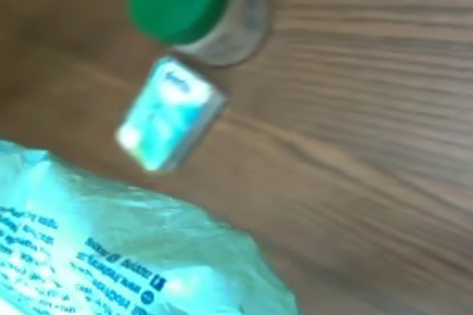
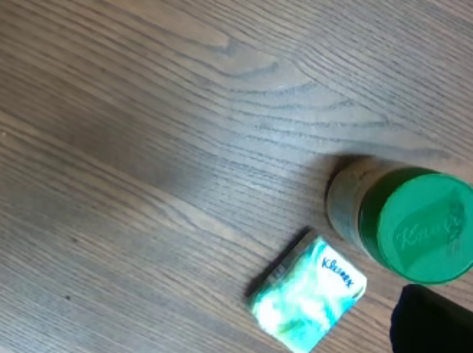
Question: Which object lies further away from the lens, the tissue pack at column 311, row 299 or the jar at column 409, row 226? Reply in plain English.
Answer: It would be the tissue pack.

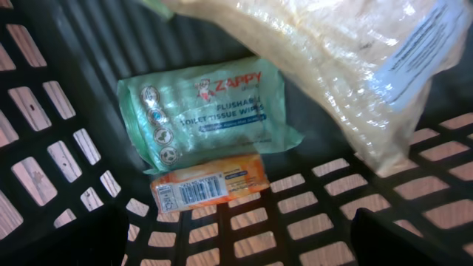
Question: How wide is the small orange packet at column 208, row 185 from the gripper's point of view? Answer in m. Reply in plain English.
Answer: 0.027 metres

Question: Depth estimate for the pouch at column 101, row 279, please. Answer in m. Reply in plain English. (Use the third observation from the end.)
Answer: 0.090 metres from the camera.

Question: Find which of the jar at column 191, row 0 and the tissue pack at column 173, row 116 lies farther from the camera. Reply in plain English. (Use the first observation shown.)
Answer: Looks like the tissue pack.

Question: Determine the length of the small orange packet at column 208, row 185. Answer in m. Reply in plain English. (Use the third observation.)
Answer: I make the small orange packet at column 208, row 185 about 0.074 metres.

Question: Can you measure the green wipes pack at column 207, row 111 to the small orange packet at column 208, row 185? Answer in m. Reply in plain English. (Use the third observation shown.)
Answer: They're about 0.052 metres apart.

